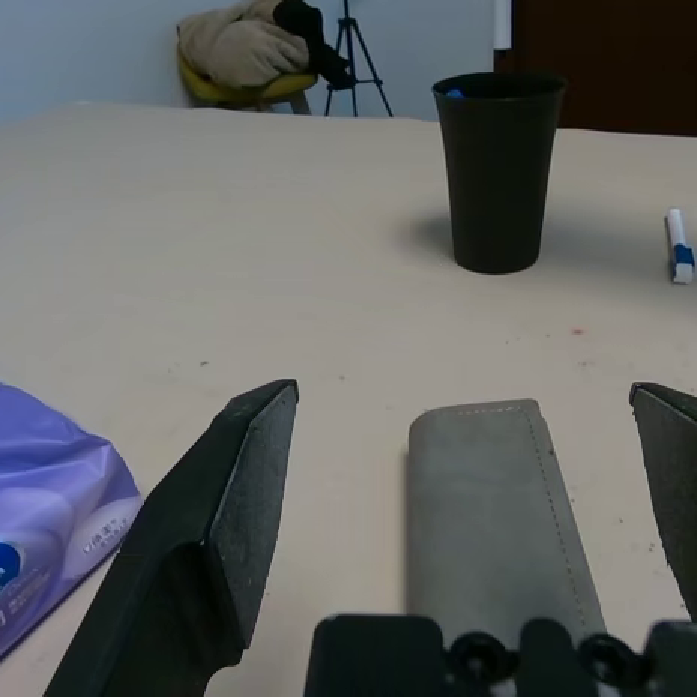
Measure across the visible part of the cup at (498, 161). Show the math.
Real size ~ 13.2 cm
Edges: (498, 72), (498, 274)
Apparent size = 274 - 72 = 202 px
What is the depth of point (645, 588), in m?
0.201
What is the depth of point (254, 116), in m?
0.829
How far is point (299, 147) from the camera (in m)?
0.677
